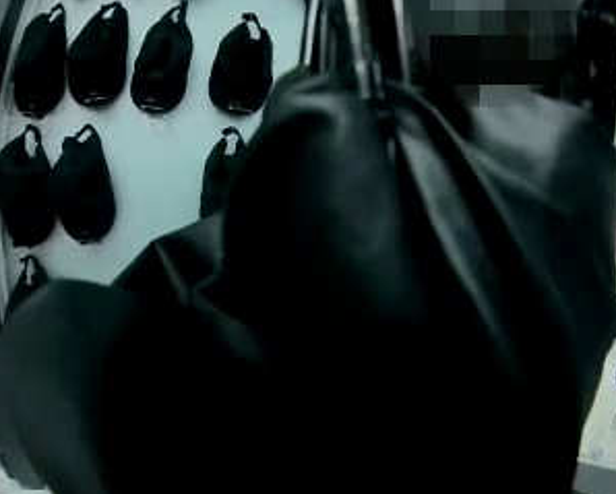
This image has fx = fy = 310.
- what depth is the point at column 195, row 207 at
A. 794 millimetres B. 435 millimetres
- A
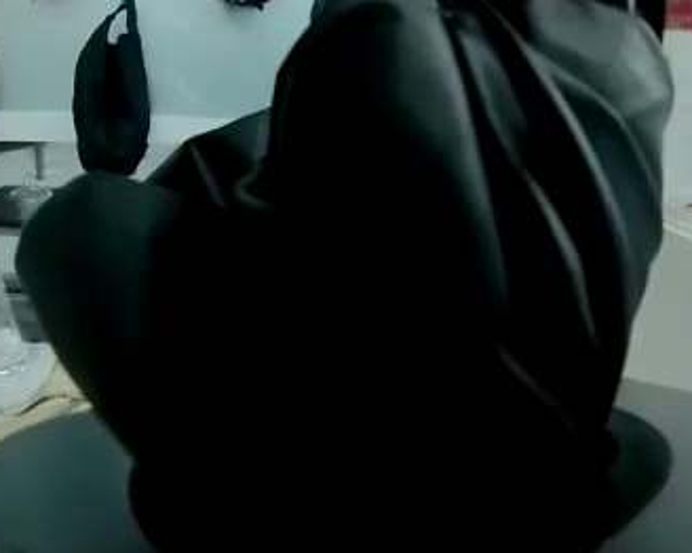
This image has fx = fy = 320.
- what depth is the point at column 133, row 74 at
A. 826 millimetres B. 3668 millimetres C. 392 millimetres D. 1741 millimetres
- C
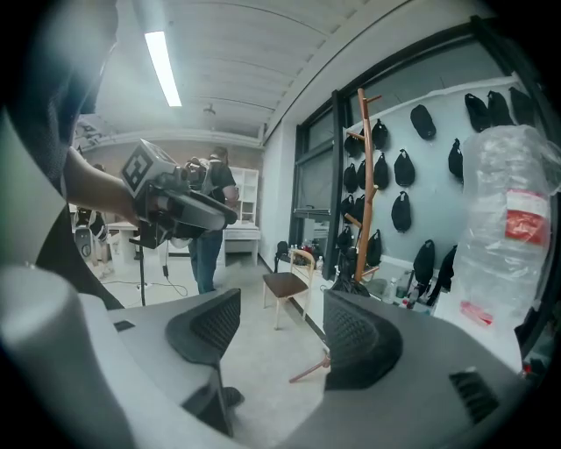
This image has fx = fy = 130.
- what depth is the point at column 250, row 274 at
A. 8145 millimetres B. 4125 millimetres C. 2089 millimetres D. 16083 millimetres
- C
